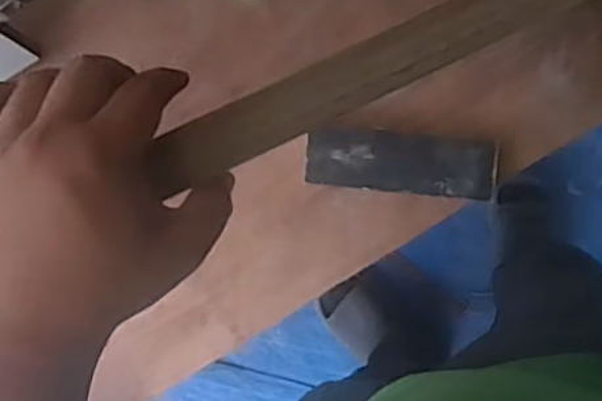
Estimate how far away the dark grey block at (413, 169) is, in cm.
69.0
